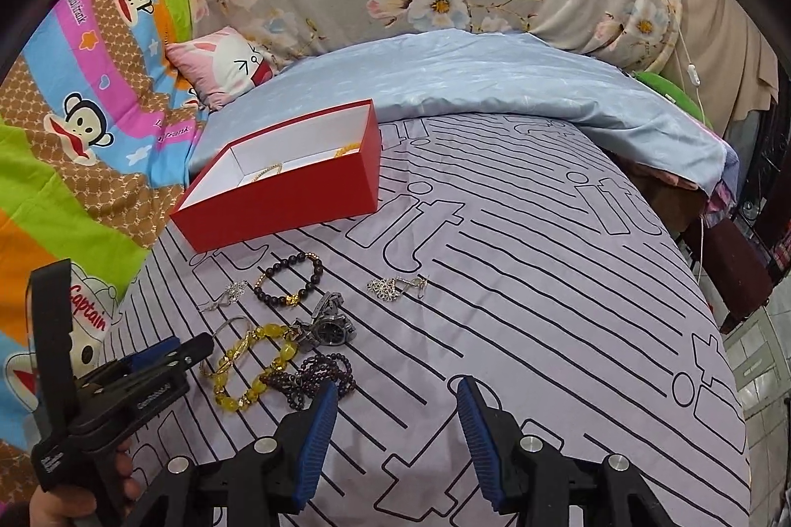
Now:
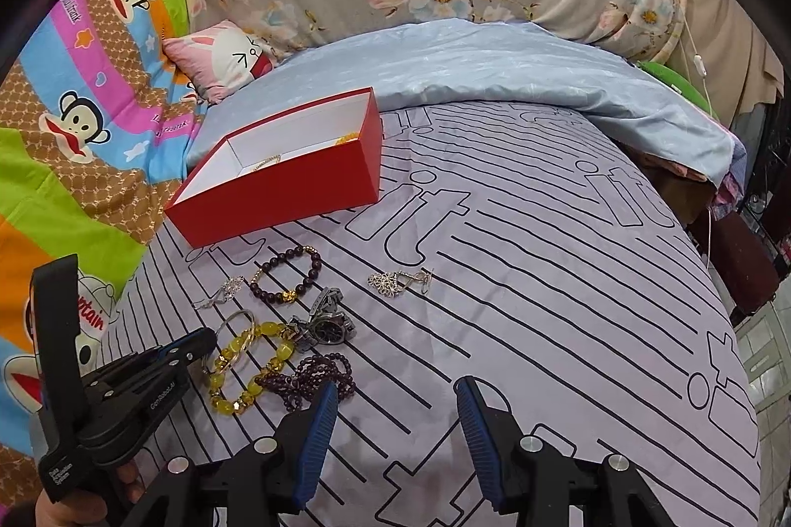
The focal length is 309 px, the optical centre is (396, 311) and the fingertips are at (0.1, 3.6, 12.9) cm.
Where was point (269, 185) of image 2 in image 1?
[271, 193]
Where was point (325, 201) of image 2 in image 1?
[326, 209]
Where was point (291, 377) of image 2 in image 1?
[295, 375]
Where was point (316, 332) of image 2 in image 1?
[318, 334]
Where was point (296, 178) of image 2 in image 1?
[297, 188]
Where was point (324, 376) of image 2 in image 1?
[326, 374]
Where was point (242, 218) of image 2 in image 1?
[245, 225]
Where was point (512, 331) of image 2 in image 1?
[503, 334]
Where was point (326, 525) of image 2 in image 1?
[326, 515]
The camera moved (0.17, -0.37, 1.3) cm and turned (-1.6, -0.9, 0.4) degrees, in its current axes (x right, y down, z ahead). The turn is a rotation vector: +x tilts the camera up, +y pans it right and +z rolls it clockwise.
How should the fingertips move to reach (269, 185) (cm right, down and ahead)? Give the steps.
Same point in image 1: (271, 193)
Lens distortion: too large to triangulate
Depth ~ 23.9 cm
Right of the camera ~ -11.2 cm
Down from the camera ~ -11.1 cm
Offset = (right, down, depth) - fingertips = (-11.2, -11.1, 23.9) - (0.1, 3.6, 12.9) = (-11.3, -14.7, 11.0) cm
Between the fingers? no
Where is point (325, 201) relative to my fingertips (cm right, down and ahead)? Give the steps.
Same point in image 1: (326, 209)
Lens distortion: small
Without the rotation = (326, 209) rotated by (1.6, 0.9, -0.4) degrees = (330, 200)
Shift in x = 330 - 325 = 5 px, too small to triangulate
Depth ~ 26.1 cm
Right of the camera ~ -6.4 cm
Down from the camera ~ -10.0 cm
Offset = (right, down, depth) - fingertips = (-6.4, -10.0, 26.1) - (0.1, 3.6, 12.9) = (-6.5, -13.6, 13.2) cm
Between the fingers? no
